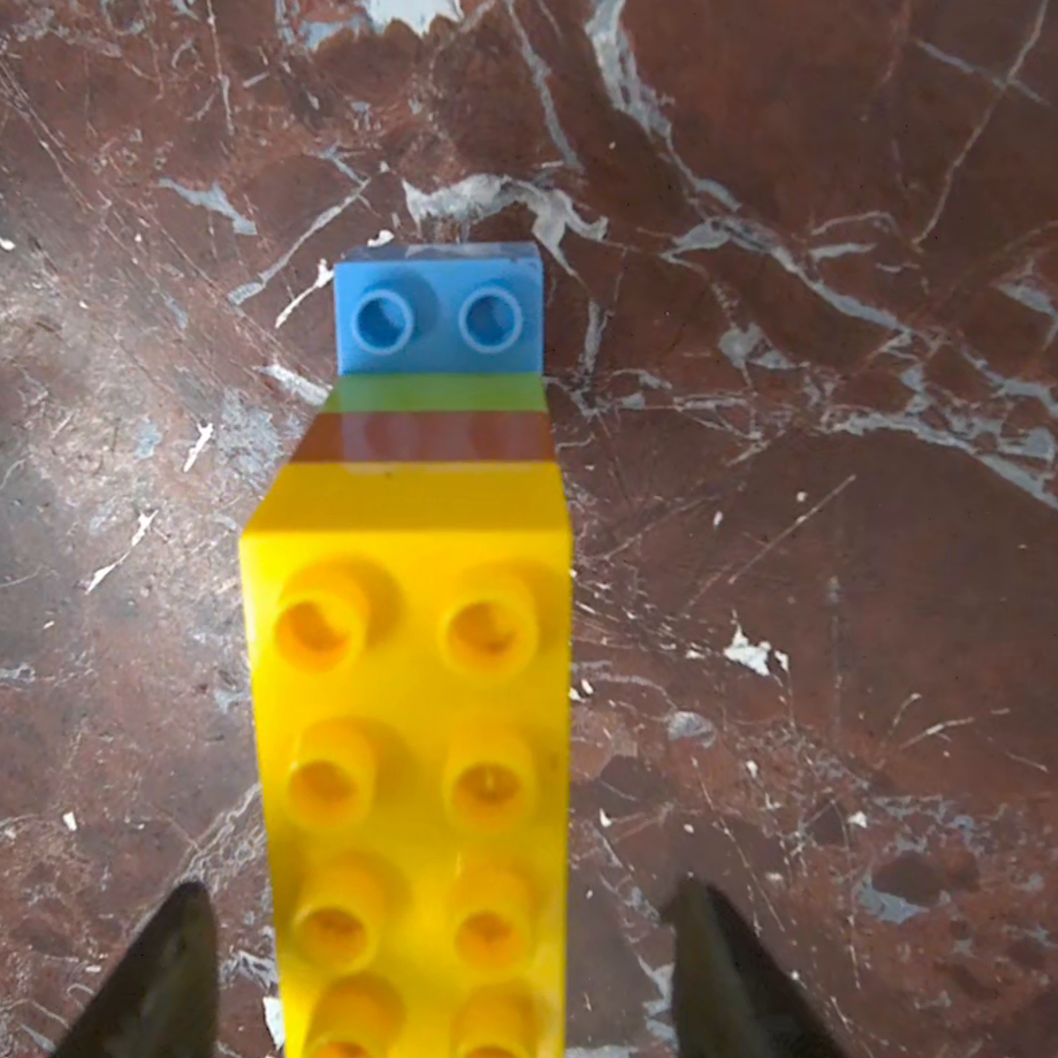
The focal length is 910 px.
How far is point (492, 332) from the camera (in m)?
0.14
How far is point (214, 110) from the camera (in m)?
0.19
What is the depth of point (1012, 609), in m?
0.21
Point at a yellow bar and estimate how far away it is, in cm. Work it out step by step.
Position in the image: (416, 750)
Endpoints: (262, 783), (567, 783)
Size in pixels = 567 − 262 = 305 px
Physical size ≈ 3.0 cm
Distance from the camera = focal length × physical size / size in pixels = 910 × 3.0 / 305 = 9.0 cm
